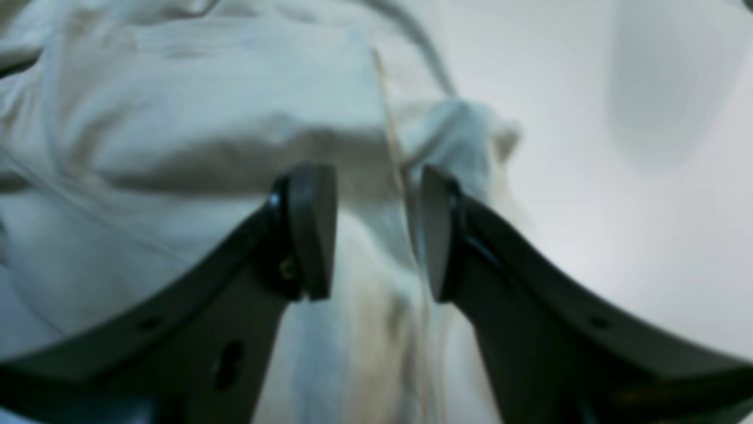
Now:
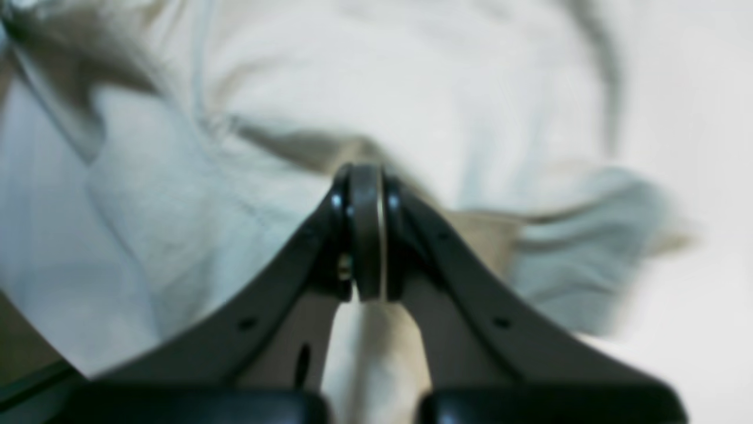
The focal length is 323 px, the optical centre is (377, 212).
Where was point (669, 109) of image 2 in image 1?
[475, 47]
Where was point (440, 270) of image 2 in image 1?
on the gripper
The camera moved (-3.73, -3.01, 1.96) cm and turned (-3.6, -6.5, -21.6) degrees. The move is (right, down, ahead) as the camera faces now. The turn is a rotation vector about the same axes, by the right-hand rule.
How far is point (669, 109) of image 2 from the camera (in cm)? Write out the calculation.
In image 1: (475, 47)
Lens distortion: small
Without the rotation = (475, 47) rotated by (3.6, 6.5, 21.6) degrees = (584, 71)
Parallax in x = 584 - 669 = -85 px
Pixels from centre = 584 - 377 = 207 px
Depth = (focal length × move right - pixels from centre × move ahead) / parallax = (323 × (-3.73) - 207 × 1.96) / (-85) = (-1204.79 - 405.72) / (-85) = -1610.51 / (-85) = 18.9 cm
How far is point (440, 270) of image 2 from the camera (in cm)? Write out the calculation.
In image 1: it moves with the camera, so can't triangulate
Depth by eye ≈ 7.2 cm
